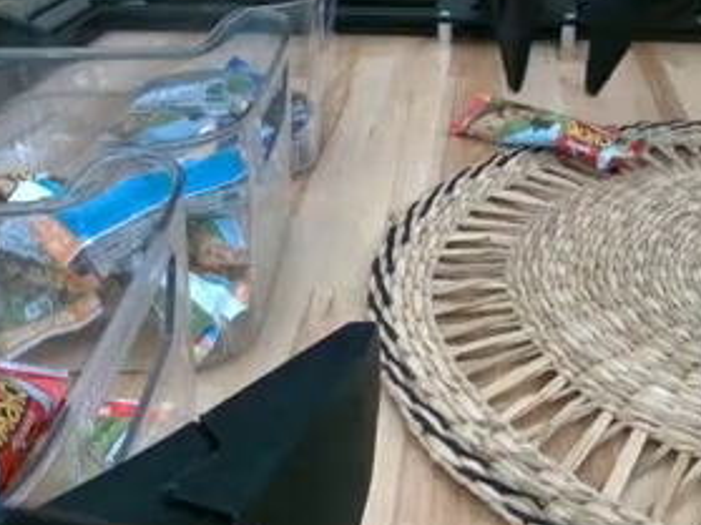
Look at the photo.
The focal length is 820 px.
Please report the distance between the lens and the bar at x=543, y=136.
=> 0.487 m.
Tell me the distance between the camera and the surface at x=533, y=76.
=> 0.616 m.
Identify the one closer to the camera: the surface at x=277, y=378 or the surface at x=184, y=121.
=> The surface at x=277, y=378.
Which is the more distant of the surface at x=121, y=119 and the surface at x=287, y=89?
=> The surface at x=121, y=119.
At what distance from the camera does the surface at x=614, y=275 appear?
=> 0.380 m.
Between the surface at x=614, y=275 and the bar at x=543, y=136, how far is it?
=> 0.137 m.
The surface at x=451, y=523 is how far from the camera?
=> 0.273 m.
